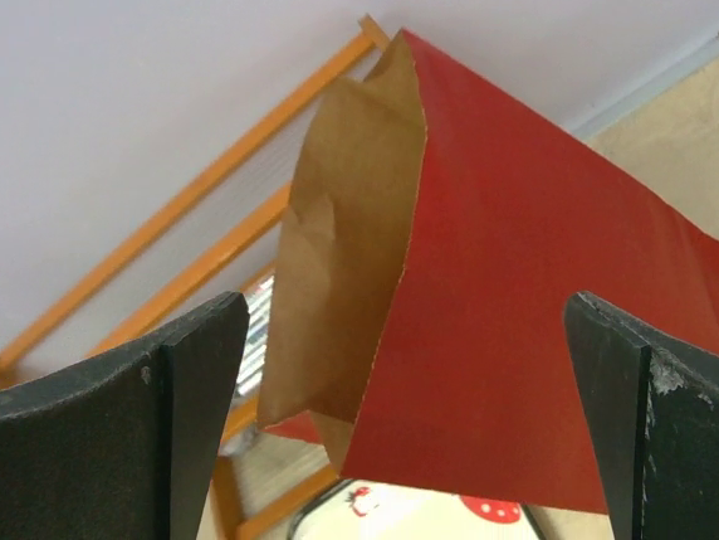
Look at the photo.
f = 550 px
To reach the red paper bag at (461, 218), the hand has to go right.
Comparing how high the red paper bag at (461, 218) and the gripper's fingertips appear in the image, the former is higher.
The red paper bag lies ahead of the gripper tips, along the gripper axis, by 7.9 centimetres.
